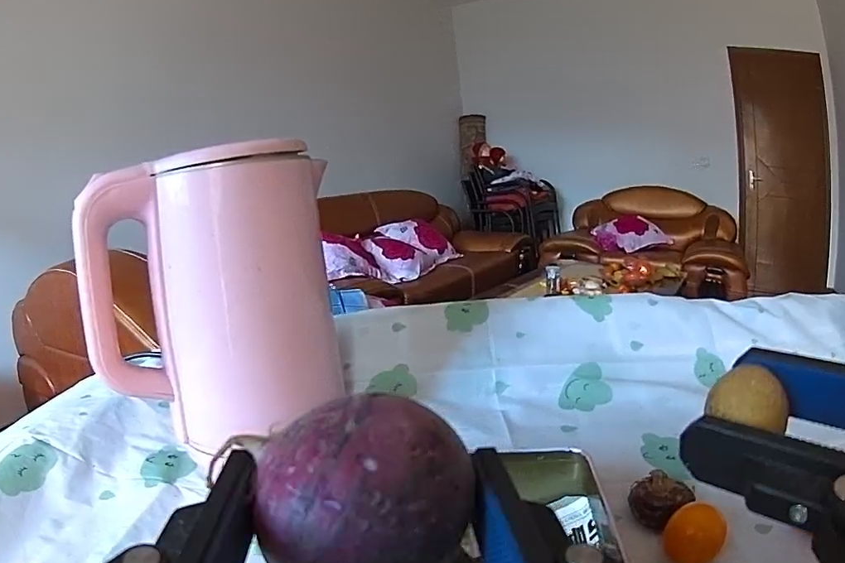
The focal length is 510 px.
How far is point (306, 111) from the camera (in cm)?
311.7
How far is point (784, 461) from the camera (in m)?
0.08
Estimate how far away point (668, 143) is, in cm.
346.6
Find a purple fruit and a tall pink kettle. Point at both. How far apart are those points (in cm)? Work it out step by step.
Purple fruit: pixel (365, 488), depth ~ 9.0 cm
Tall pink kettle: pixel (245, 328), depth ~ 33.5 cm
Gap in the image plane ~ 8.5 cm
Depth gap = 33.5 - 9.0 = 24.5 cm
Total distance = sqrt(gap in the image plane**2 + depth gap**2) = sqrt(8.5**2 + 24.5**2) = 25.9 cm
